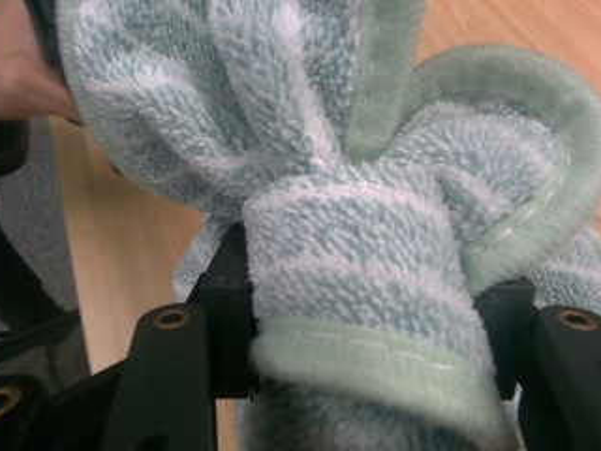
sensor-to-point at (19, 108) distance: 193 millimetres.
lens-to-point at (539, 68) distance: 73 millimetres.
the point at (23, 181) camera distance: 1047 millimetres.
depth reading for the towel at (365, 233): 67 millimetres.
lens-to-point at (457, 247) distance: 76 millimetres.
camera depth of the point at (515, 186): 73 millimetres.
